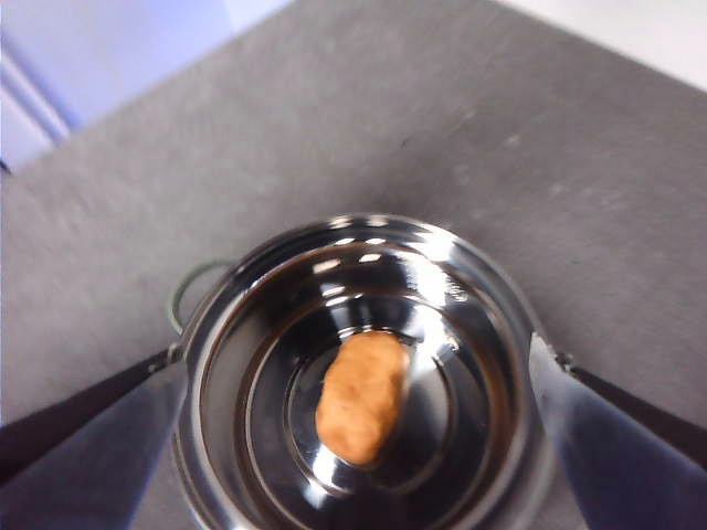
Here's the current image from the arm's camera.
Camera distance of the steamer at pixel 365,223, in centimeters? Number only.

35.5

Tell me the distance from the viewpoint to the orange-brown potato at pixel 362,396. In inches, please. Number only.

13.1

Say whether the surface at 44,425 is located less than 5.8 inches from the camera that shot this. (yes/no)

yes

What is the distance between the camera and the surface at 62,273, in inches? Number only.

21.3

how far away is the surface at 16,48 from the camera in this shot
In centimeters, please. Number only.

109.6

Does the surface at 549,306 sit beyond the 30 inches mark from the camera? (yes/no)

no

